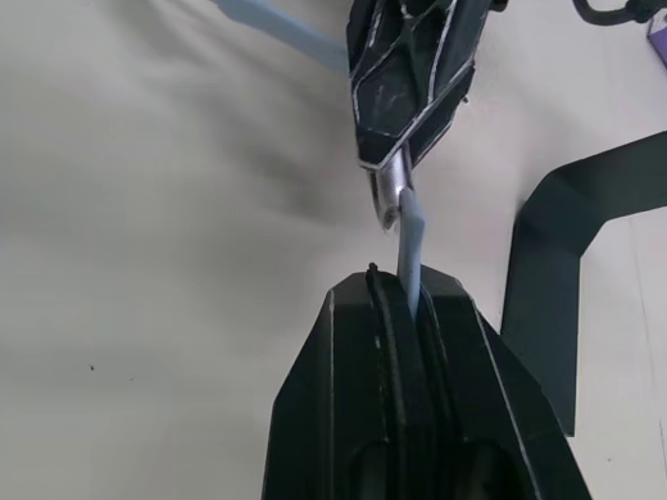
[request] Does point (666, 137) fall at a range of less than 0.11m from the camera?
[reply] no
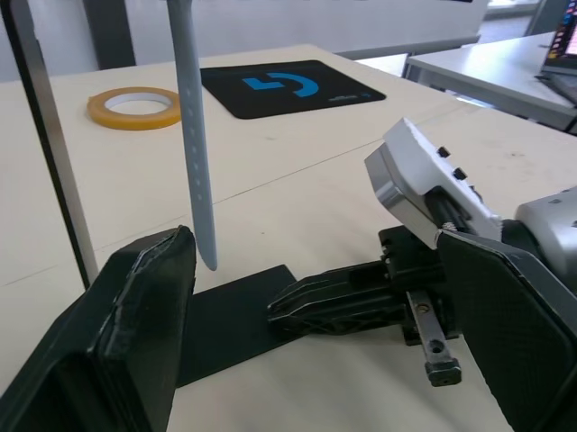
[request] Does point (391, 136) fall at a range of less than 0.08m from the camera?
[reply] no
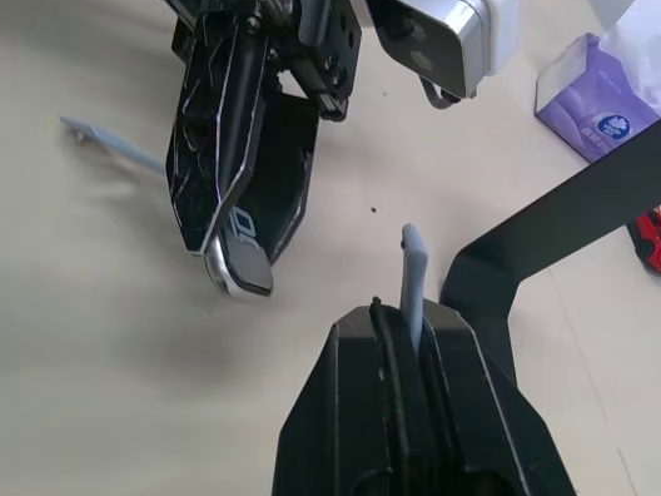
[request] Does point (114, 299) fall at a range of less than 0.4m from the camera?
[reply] yes
